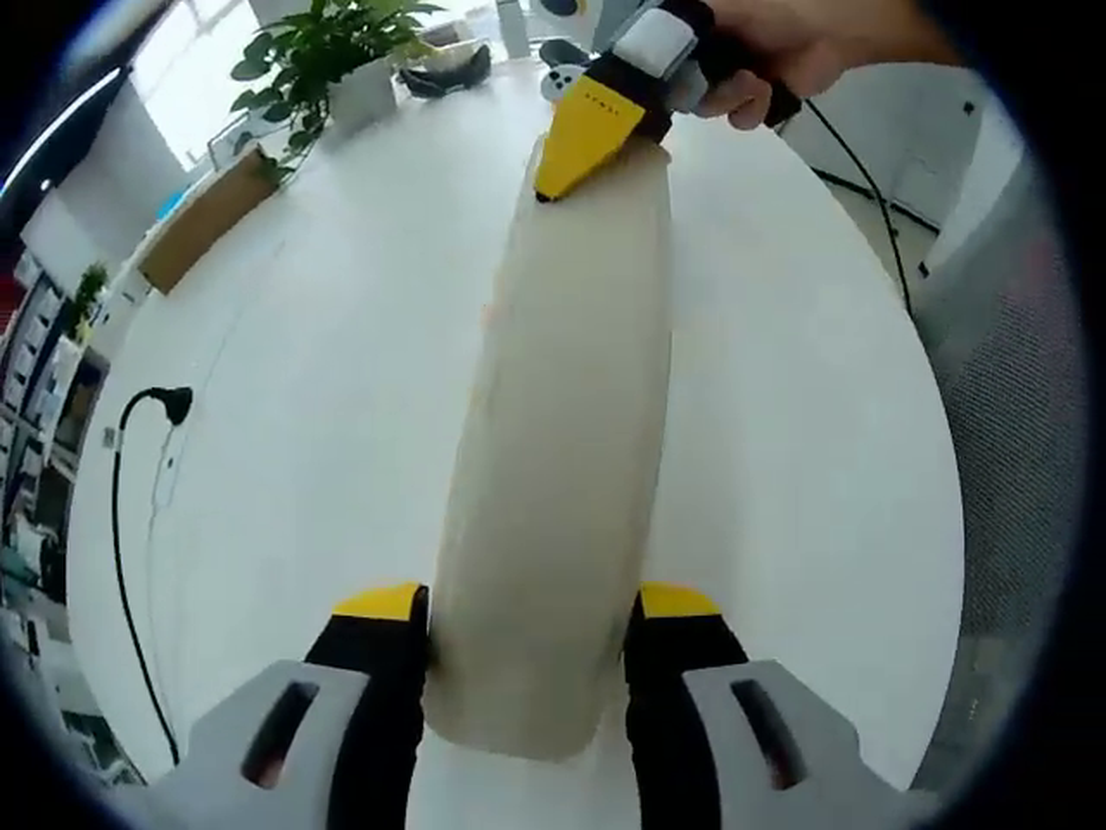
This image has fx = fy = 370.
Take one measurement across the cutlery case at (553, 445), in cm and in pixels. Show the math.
True span ≈ 5.3 cm
Edges: (462, 429), (659, 464)
Span in the image = sqrt((659 - 462)^2 + (464 - 429)^2) = 200 px
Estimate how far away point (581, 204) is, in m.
0.10
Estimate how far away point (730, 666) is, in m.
0.06
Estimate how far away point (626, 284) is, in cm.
9.8
